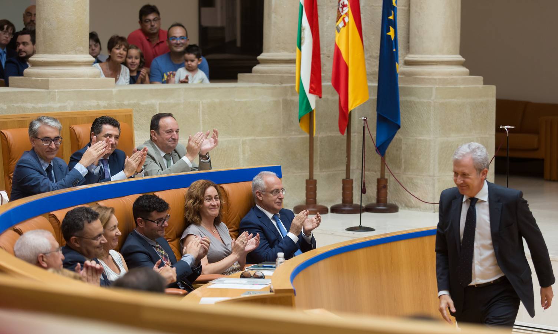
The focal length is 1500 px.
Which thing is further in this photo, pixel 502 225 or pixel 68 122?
pixel 68 122

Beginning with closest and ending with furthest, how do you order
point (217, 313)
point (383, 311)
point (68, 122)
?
1. point (217, 313)
2. point (383, 311)
3. point (68, 122)

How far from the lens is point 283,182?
15.3 metres

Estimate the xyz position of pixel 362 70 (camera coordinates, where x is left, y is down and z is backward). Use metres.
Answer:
(-0.81, -0.94, -14.52)

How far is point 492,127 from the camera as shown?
614 inches

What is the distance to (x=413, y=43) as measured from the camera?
15358mm

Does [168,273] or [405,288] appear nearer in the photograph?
[168,273]

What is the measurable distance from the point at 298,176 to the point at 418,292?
21.1ft

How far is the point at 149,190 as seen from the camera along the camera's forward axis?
932 centimetres

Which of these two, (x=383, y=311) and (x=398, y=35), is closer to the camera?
(x=383, y=311)

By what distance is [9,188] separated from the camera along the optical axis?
34.7 feet

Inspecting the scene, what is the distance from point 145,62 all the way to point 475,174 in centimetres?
987

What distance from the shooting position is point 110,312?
215 cm

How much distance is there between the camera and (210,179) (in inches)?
403

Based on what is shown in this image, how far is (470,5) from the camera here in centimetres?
2308

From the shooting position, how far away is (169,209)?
9004mm

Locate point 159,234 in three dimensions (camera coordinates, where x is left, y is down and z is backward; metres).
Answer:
(0.65, 0.37, -8.18)

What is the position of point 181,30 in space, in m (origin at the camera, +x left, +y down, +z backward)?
(0.97, -1.35, -14.87)

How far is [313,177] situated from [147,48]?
91.6 inches

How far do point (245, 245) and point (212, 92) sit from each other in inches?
219

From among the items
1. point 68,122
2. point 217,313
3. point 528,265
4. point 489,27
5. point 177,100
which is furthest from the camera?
point 489,27

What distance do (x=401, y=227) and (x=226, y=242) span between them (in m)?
4.49

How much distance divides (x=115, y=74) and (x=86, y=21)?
125cm
